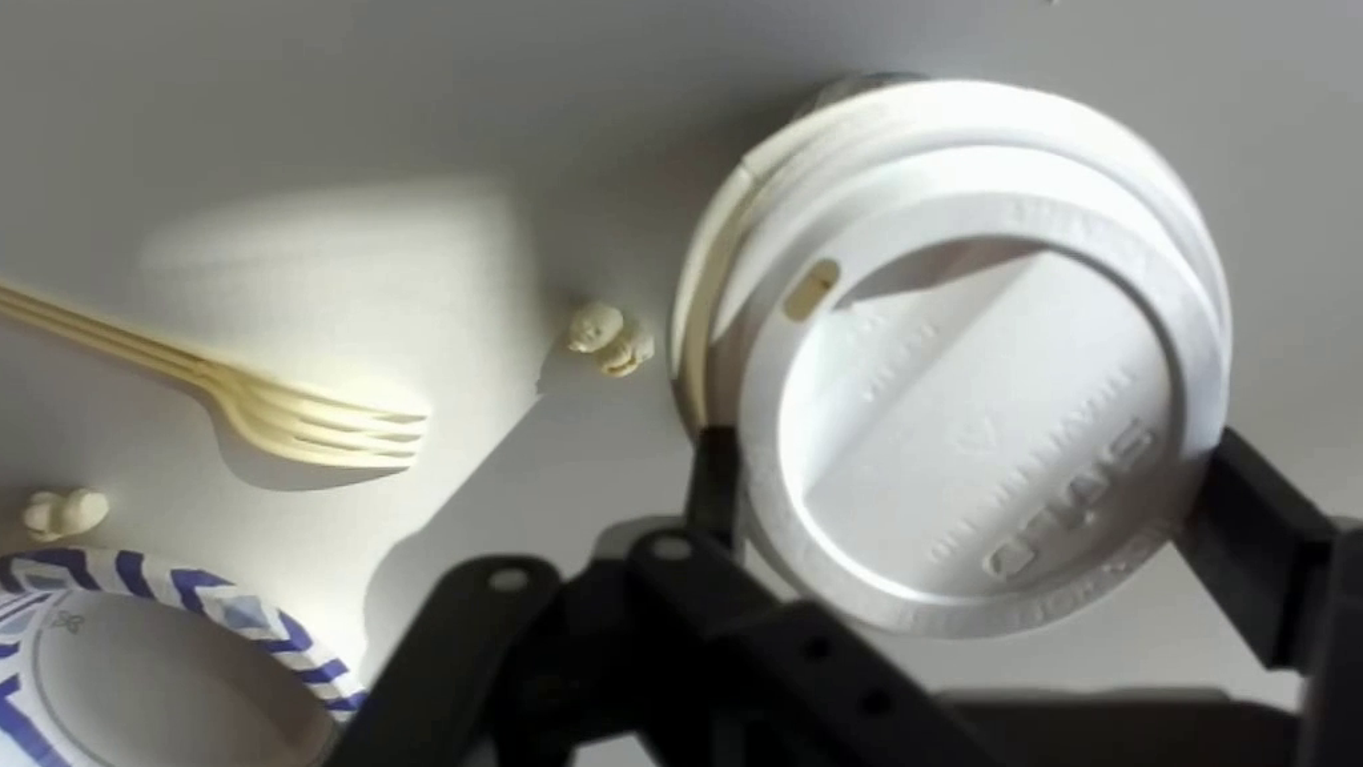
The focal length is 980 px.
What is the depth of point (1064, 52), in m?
0.253
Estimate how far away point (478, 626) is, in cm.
10.3
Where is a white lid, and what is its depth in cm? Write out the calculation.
Location: (986, 408)
Edges: (924, 635), (973, 82)
Size in the image = √((973 - 924)² + (635 - 82)²) = 555 px
Real size ≈ 8.9 cm
Distance = focal length · real size / size in the image = 980 · 8.9 / 555 = 15.7 cm
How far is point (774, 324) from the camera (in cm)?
14.5
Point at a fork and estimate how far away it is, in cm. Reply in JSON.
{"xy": [280, 408], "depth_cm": 28.1}
